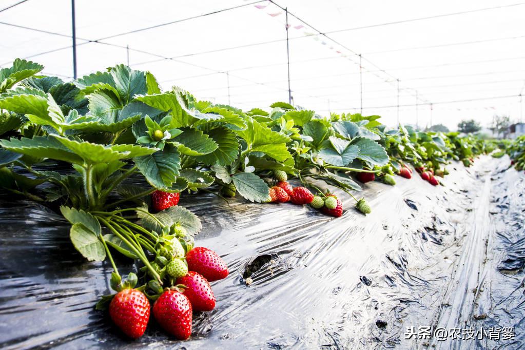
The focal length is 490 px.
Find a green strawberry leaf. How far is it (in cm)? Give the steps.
Location: (170, 219)
Endpoints: (137, 215), (200, 222)
Span in pixels = sqrt((200 - 137)^2 + (222 - 215)^2) = 63 px
Physical span ≈ 7.5 cm
Depth = focal length * physical span / span in pixels = 490 * 7.5 / 63 = 58.3 cm
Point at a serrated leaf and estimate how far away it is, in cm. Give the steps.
Location: (92, 150)
Endpoints: (54, 137), (128, 157)
Span in pixels = sqrt((128 - 54)^2 + (157 - 137)^2) = 77 px
Physical span ≈ 6.7 cm
Depth = focal length * physical span / span in pixels = 490 * 6.7 / 77 = 42.6 cm
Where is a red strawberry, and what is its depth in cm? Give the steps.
Location: (174, 313)
Endpoints: (164, 291), (185, 339)
Span in pixels = sqrt((185 - 164)^2 + (339 - 291)^2) = 52 px
Physical span ≈ 4.9 cm
Depth = focal length * physical span / span in pixels = 490 * 4.9 / 52 = 46.2 cm
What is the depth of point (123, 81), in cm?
57.0
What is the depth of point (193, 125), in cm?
57.2
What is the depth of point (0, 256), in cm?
45.3
